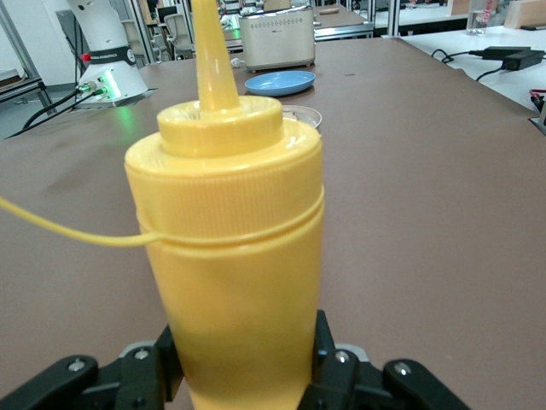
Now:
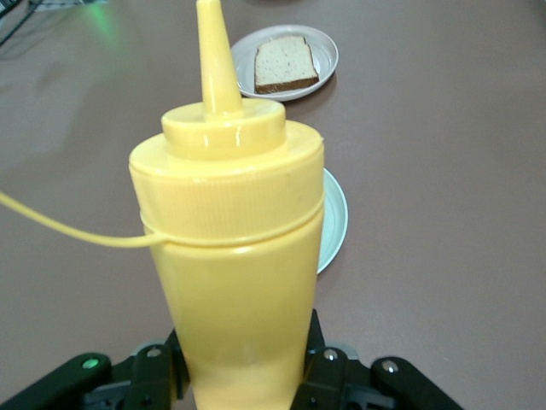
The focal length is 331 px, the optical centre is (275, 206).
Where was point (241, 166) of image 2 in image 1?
moved
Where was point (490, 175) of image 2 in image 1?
[477, 193]
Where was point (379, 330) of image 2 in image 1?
[362, 327]
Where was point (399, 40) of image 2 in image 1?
[379, 115]
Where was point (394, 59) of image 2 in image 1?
[374, 125]
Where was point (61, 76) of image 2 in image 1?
[78, 143]
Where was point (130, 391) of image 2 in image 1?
on the gripper
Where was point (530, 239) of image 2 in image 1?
[532, 240]
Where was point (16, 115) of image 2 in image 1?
[25, 166]
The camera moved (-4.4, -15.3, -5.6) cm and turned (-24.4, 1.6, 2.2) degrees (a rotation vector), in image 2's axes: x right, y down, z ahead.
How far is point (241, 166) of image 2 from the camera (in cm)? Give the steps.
In image 1: it moved, so can't triangulate
Estimated depth ≈ 8.0 cm
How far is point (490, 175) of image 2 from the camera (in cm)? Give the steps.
In image 1: (477, 193)
Lens distortion: small
Without the rotation = (477, 193) rotated by (24.4, -1.6, -2.2) degrees = (484, 33)
Shift in y = 33 - 175 = -142 px
Pixels from centre = 33 - 206 = -173 px
Depth = (focal length * move down - pixels from centre * move ahead) / shift = (331 * (-15.3) - (-173) * (-5.6)) / (-142) = (-5064.3 - 968.8) / (-142) = -6033.1 / (-142) = 42.5 cm
